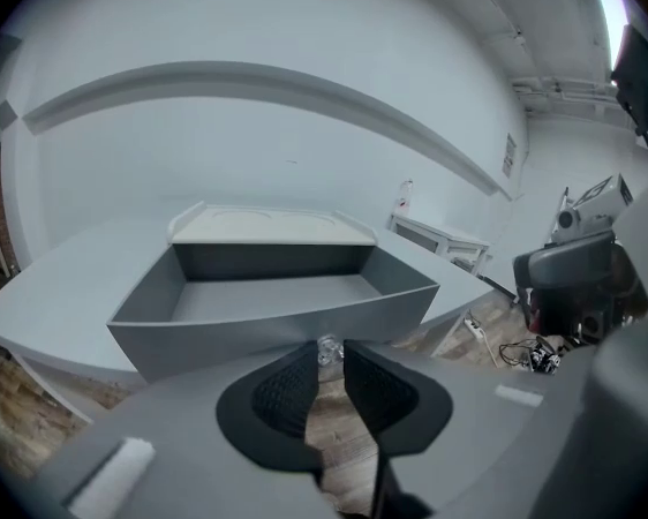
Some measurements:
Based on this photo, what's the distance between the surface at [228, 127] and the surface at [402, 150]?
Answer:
The surface at [228, 127] and the surface at [402, 150] are 120.8 centimeters apart.
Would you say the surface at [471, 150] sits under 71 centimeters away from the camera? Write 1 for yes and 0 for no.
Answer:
0
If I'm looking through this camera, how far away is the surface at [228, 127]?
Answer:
In this image, the depth of the surface at [228, 127] is roughly 78.4 centimeters.
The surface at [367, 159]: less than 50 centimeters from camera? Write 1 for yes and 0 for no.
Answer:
0
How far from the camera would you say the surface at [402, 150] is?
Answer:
In camera coordinates, the surface at [402, 150] has a depth of 114.2 centimeters.
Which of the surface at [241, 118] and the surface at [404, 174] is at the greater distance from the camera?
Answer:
Of the two, the surface at [241, 118] and the surface at [404, 174], the farther is the surface at [404, 174].
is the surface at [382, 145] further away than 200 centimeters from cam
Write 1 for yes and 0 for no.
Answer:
0
